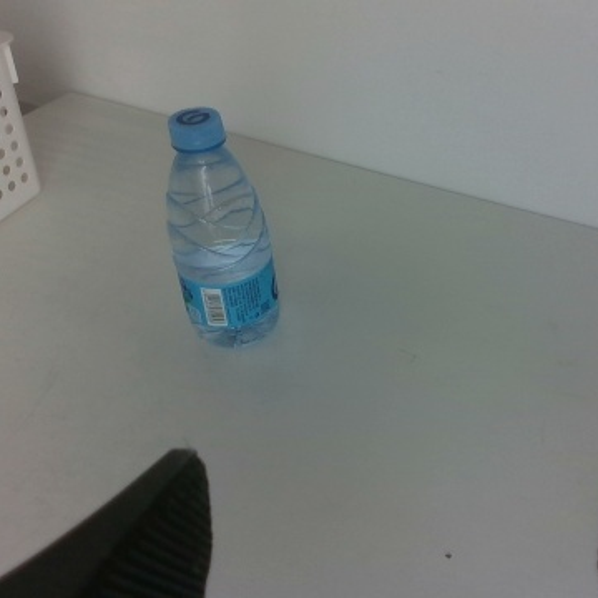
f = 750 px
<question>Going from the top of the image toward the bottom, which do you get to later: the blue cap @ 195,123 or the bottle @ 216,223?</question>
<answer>the bottle</answer>
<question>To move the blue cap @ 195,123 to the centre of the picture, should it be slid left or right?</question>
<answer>right</answer>
